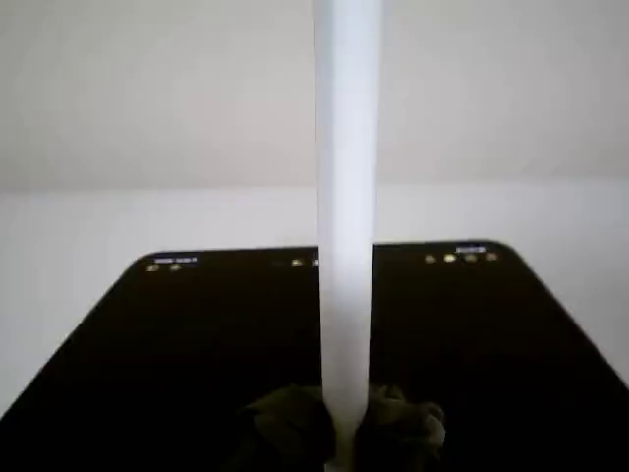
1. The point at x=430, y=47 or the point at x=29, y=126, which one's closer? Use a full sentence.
Between the point at x=29, y=126 and the point at x=430, y=47, the one that comes first in depth is the point at x=430, y=47.
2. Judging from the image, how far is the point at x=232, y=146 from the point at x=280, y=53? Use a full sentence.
The estimated distance from the point at x=280, y=53 to the point at x=232, y=146 is 7.7 centimeters.
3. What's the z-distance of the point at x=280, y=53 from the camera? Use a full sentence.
The depth of the point at x=280, y=53 is 25.2 centimeters.
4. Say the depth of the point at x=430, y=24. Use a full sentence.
The distance from the camera to the point at x=430, y=24 is 24.1 centimeters.
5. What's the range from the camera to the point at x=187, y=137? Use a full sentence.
The estimated depth of the point at x=187, y=137 from the camera is 28.3 centimeters.
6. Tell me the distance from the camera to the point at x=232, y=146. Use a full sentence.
From where the picture was taken, the point at x=232, y=146 is about 28.3 centimeters away.
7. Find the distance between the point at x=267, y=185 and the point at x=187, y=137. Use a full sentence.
The direct distance between the point at x=267, y=185 and the point at x=187, y=137 works out to 7.7 centimeters.
